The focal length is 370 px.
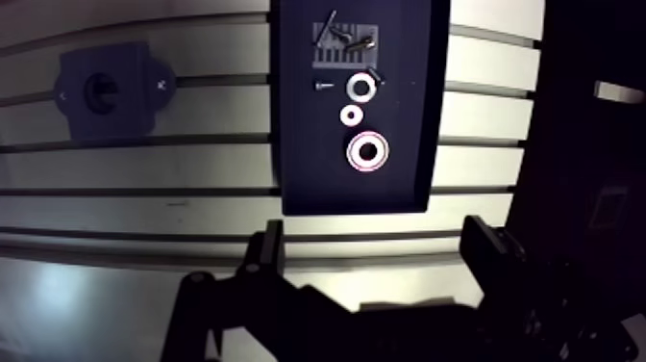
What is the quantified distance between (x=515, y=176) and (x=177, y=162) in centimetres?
32.8

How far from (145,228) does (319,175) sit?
178 millimetres

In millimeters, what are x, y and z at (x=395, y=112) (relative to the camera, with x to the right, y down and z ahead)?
(71, -60, 295)

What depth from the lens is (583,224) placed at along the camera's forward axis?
5.167ft

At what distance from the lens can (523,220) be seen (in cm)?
151.2

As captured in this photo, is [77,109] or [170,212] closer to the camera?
[77,109]

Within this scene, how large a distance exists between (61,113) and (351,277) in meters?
0.325

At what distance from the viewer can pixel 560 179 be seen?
56.51 inches

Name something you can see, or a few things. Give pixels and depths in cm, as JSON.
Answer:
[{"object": "bearing", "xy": [368, 152], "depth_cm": 30.7}, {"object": "housing", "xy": [101, 90], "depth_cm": 26.5}, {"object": "tray", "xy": [297, 144], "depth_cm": 30.3}]

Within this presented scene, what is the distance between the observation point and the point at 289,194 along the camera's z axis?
0.320 metres

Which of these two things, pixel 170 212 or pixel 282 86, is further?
pixel 170 212

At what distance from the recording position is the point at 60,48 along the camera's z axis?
25.4 centimetres

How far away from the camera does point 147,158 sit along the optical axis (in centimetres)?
30.5

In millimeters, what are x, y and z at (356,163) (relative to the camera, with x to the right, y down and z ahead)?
(39, -18, 302)

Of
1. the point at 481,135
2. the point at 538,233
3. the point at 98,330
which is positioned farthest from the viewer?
the point at 538,233

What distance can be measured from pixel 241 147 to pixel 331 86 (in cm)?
9.1

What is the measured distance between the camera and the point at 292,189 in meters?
0.320

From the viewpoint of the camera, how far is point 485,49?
0.917ft
